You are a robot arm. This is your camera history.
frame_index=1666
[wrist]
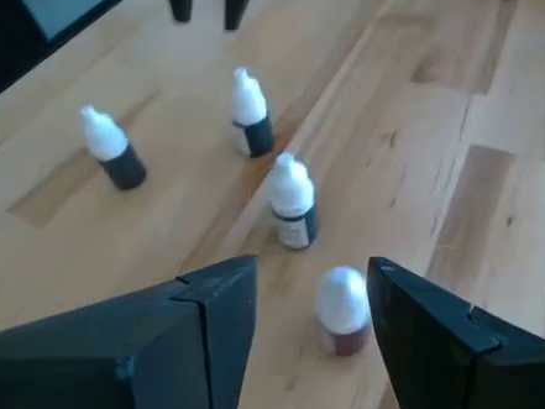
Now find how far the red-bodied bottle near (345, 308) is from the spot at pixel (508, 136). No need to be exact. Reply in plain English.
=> Somewhere around 14 centimetres.
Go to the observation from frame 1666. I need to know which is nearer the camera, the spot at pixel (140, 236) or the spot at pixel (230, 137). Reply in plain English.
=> It's the spot at pixel (140, 236).
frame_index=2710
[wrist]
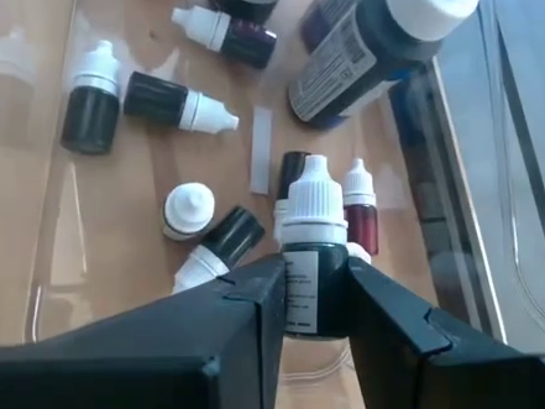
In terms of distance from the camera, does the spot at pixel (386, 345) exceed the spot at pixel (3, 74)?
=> No
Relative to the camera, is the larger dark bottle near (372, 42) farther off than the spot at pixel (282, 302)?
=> Yes
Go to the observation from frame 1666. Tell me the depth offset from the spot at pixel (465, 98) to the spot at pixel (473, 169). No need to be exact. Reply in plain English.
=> That's about -3 centimetres.
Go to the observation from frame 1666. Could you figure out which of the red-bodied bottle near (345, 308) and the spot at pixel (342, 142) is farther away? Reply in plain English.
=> The spot at pixel (342, 142) is deeper.
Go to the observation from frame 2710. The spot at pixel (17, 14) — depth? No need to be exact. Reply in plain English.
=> The spot at pixel (17, 14) sits about 17 centimetres away.
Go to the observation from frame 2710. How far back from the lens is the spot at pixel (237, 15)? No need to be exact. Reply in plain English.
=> The camera is 19 centimetres from the spot at pixel (237, 15).
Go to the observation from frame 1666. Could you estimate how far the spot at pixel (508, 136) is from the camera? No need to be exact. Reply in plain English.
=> Looks like 20 centimetres.
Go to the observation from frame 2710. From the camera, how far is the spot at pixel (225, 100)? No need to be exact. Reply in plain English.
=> Roughly 19 centimetres.
